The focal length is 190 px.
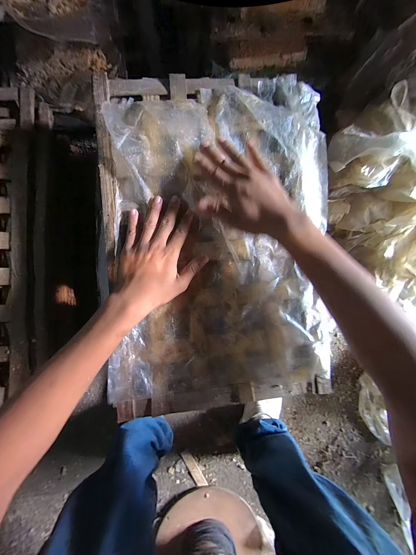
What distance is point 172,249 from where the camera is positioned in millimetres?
274

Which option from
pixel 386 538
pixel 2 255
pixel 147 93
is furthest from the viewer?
pixel 2 255

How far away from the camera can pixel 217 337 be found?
29.0cm

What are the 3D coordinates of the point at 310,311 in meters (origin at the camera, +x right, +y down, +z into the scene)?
(0.162, 0.054, 0.293)

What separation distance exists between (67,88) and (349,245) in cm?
91.5

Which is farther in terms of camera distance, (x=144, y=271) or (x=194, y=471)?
(x=194, y=471)

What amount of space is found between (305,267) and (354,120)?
538mm

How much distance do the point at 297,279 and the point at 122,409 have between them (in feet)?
1.069

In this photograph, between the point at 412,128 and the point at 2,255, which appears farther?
the point at 412,128

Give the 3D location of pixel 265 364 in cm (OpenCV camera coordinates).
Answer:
(8.9, 13.5, 28.9)

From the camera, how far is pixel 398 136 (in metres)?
0.407

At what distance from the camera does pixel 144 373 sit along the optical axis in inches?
10.89

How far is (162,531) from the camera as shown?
1.665 ft

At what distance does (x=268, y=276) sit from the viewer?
11.89 inches

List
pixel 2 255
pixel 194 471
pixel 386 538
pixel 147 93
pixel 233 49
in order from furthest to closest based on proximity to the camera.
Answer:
pixel 194 471 > pixel 233 49 > pixel 2 255 > pixel 147 93 > pixel 386 538

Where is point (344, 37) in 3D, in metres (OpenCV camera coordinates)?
(0.342, -0.600, 0.463)

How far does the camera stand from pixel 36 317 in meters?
0.357

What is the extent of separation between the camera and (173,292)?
0.267m

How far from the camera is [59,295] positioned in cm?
39.0

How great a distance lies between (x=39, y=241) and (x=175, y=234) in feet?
0.977

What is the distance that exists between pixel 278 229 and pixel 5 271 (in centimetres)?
49.7

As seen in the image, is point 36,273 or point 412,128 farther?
point 412,128

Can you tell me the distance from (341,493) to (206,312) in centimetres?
32.1
